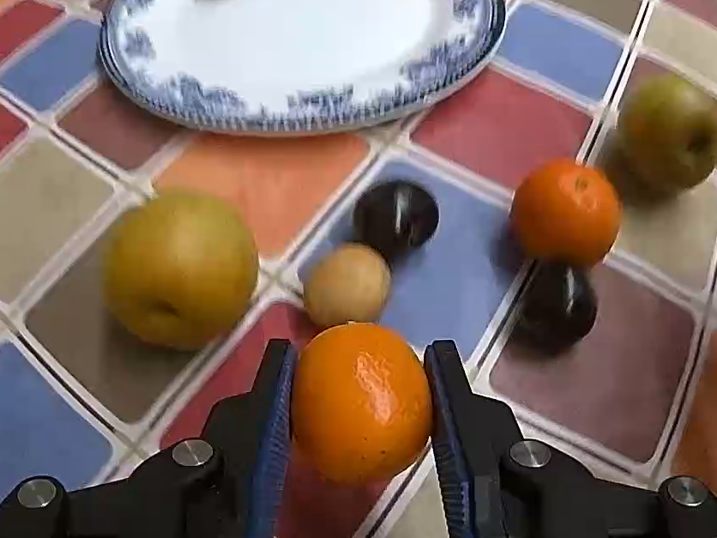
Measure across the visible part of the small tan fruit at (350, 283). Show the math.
Real span ≈ 2.7 cm
Endpoints: (304, 290), (390, 278)
Apparent span = √((390 - 304)² + (290 - 278)²) = 87 px
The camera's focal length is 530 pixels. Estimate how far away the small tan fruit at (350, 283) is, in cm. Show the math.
Distance from the camera = focal length × real span / apparent span = 530 × 2.7 / 87 = 16.4 cm
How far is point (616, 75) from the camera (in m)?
0.254
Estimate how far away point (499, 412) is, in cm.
9.2
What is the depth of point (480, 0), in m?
0.263
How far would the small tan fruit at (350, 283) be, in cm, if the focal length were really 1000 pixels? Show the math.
Distance from the camera = focal length × real span / apparent span = 1000 × 2.7 / 87 = 31.0 cm
